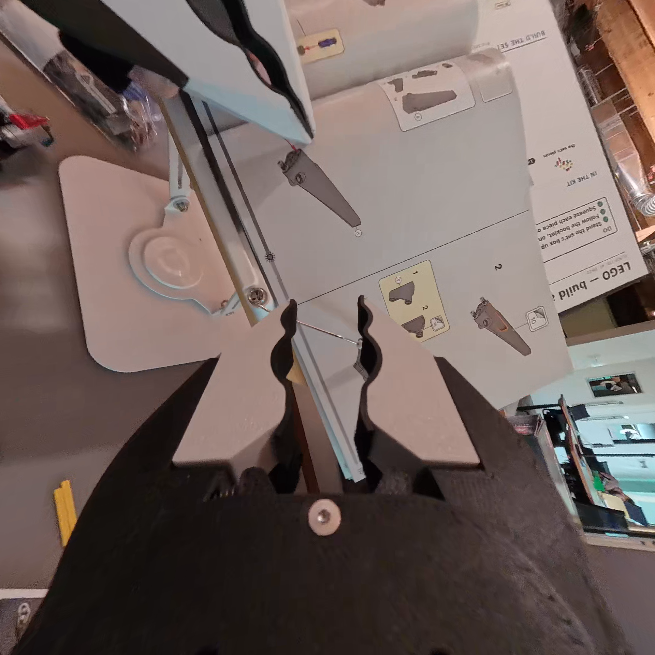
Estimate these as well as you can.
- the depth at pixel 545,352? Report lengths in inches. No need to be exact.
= 8
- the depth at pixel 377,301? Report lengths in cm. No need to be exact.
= 19
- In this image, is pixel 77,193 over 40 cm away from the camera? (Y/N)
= N.
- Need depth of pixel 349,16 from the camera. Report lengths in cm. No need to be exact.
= 17
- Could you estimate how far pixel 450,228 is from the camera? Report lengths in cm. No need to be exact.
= 19
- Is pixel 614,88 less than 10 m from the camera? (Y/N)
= Y.
